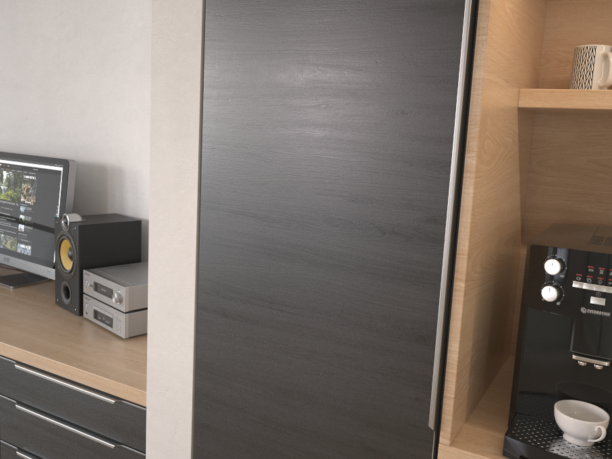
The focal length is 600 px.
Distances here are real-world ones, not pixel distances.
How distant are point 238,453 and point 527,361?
2.27 feet

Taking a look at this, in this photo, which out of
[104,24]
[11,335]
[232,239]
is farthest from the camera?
[104,24]

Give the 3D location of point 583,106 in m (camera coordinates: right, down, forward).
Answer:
(0.60, -0.26, 1.28)

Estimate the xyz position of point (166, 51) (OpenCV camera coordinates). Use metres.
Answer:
(-0.32, -0.41, 1.38)

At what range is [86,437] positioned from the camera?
167cm

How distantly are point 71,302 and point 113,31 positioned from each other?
1026 millimetres

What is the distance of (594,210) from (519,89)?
413 millimetres

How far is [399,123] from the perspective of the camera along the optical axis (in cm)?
113

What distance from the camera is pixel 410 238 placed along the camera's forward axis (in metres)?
1.15

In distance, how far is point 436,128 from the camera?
1.10 m

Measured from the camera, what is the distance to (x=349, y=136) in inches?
46.7

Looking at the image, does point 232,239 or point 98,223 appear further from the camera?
point 98,223

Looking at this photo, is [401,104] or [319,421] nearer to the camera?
[401,104]

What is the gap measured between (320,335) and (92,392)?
29.4 inches

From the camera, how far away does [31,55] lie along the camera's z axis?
2.51 metres

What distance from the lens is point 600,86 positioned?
4.34ft

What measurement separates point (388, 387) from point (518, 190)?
612 millimetres

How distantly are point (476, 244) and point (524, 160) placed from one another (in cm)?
46

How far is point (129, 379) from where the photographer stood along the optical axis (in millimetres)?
1621

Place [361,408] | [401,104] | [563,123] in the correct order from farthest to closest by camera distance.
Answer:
1. [563,123]
2. [361,408]
3. [401,104]

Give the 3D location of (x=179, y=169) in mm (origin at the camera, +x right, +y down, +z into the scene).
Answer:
(-297, -142, 1405)

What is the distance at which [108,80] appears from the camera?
2306 mm

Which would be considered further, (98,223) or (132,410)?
(98,223)
